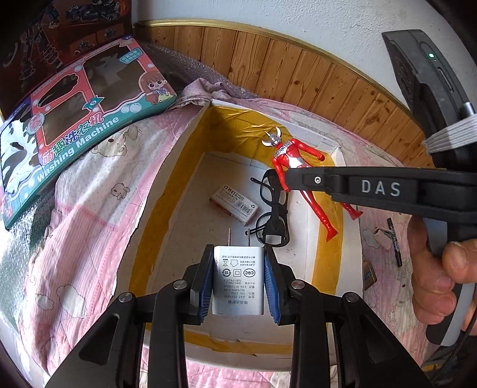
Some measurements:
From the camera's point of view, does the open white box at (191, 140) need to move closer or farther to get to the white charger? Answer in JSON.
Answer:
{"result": "closer"}
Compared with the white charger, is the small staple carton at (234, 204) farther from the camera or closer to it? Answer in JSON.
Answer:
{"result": "farther"}
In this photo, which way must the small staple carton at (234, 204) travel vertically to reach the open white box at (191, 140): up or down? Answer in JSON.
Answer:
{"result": "up"}
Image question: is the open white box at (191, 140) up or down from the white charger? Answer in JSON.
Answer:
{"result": "up"}
